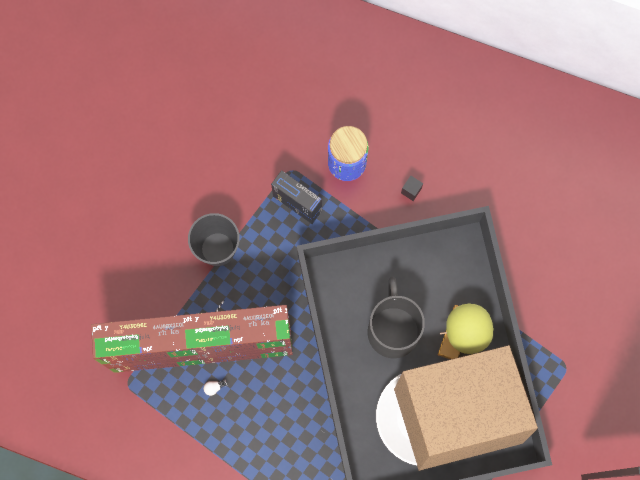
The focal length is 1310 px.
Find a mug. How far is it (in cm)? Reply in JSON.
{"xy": [395, 324], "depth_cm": 203.5}
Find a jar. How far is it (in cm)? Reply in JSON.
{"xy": [347, 153], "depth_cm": 197.9}
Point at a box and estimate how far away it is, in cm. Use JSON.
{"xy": [296, 197], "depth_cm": 199.6}
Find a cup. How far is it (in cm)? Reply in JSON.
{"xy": [213, 239], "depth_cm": 206.5}
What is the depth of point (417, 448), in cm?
191.3
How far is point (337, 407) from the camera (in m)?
2.013
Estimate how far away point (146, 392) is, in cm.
202.1
